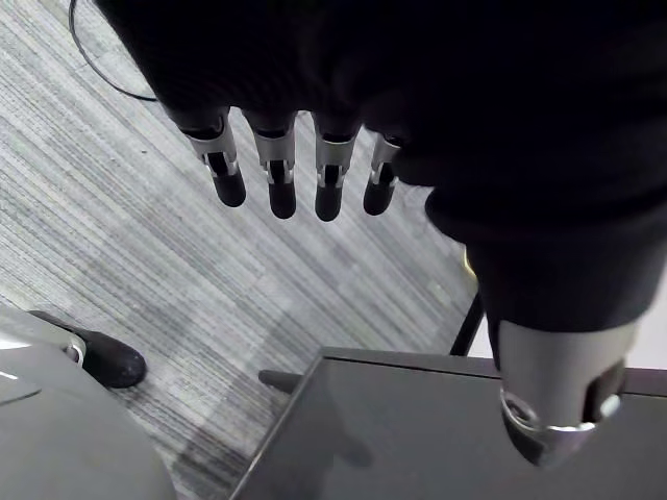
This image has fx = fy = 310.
**What distance separates point (x=325, y=188) from the camera? No need to be exact.**
16 cm

**Quick one: point (x=349, y=417) nearer the lens than the grey plank floor seen at (x=124, y=239)? (Y/N)**
Y

**So how far away from us is point (x=40, y=211) in this picture? No need to be exact.**
49 cm

**Tell me the distance between the camera and point (x=528, y=326). No need to be exact.**
7 cm

**Depth order question: does point (x=17, y=200) come after point (x=536, y=436) going away from the camera? (Y/N)**
Y

**Point (x=623, y=455) — depth? No need to be exact.**
14 cm

**So how far is point (x=528, y=326) from the grey plank floor seen at (x=124, y=239)? No need to be exact.**
62 cm

